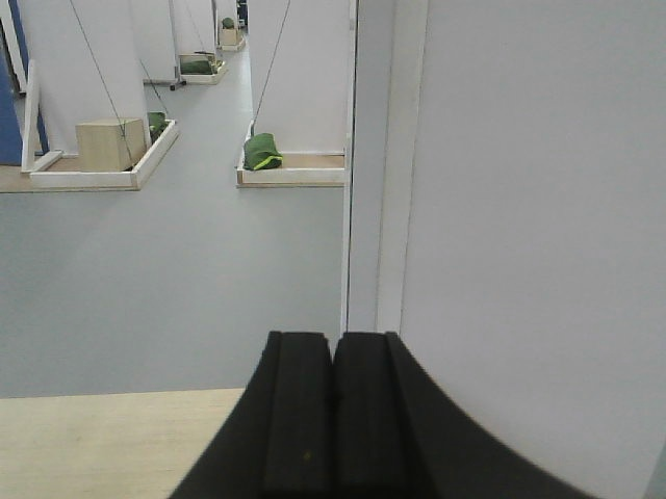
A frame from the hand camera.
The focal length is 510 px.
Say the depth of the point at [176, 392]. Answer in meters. 1.35 m
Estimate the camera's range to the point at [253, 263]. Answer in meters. 2.01 m
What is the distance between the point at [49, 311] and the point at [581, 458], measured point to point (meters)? 1.62 m
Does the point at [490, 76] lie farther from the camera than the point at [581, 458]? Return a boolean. False
